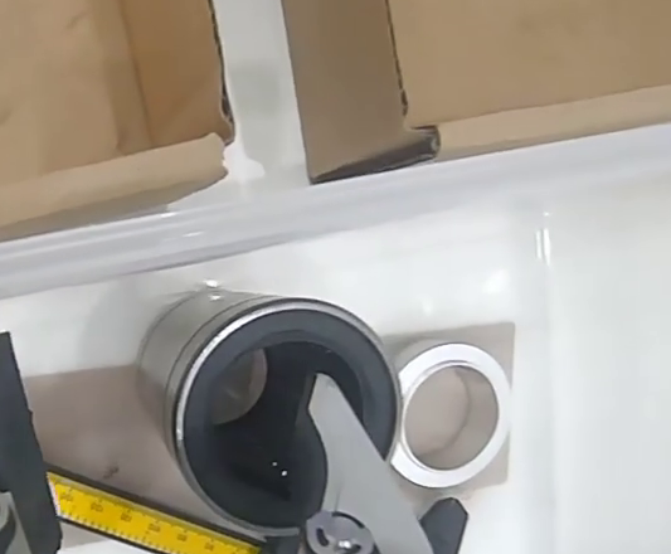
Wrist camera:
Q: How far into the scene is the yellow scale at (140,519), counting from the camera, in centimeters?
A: 17.3 cm.
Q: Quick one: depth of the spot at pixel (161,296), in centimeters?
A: 18.3 cm.
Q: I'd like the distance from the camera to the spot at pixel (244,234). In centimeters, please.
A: 9.7 cm.
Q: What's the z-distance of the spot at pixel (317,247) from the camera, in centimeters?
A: 20.5 cm.
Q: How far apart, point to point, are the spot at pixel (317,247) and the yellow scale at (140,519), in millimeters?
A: 104 mm.
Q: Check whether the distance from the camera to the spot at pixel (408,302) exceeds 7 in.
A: Yes.
